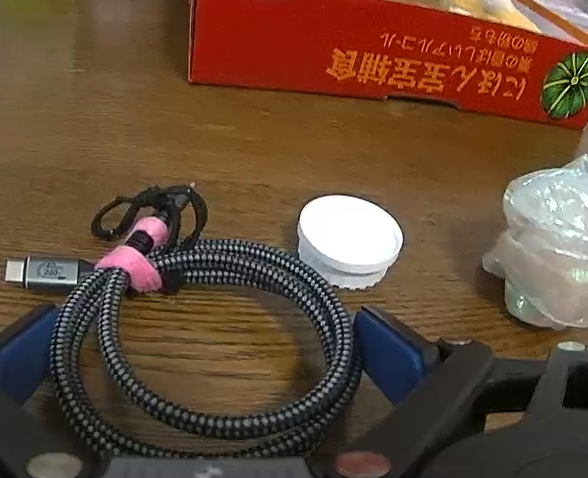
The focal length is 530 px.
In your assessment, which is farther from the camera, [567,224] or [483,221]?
[483,221]

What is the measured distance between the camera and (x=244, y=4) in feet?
0.946

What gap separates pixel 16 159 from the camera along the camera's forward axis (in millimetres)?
231

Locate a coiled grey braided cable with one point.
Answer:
[256,260]

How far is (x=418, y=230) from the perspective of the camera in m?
0.246

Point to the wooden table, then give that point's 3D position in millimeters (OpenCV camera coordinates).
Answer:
(1, 150), at (-147, -43, 234)

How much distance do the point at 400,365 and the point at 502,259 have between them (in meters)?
0.101

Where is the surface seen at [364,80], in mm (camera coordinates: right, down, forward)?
(48, -103, 337)

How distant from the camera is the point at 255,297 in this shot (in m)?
0.193

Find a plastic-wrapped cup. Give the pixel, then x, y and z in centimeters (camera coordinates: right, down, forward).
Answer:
(563, 249), at (10.2, 0.6, 18.1)

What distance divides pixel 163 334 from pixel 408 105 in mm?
253

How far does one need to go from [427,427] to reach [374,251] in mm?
128

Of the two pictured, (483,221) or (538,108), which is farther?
(538,108)

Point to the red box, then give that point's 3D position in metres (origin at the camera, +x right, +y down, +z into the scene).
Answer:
(390, 66), at (0.066, -0.112, 0.331)

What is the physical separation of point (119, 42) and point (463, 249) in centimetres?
29.0

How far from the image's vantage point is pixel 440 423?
7.6cm

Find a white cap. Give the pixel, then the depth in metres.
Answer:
(349,239), 0.203 metres

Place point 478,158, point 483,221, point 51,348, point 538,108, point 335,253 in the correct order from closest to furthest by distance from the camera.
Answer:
point 51,348
point 335,253
point 483,221
point 478,158
point 538,108

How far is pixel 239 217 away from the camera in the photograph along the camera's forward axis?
22.9 centimetres

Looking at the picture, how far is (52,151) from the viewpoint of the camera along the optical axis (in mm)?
241

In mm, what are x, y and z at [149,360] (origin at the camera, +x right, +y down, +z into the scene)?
(-45, 40, 163)

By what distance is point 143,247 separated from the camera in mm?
175
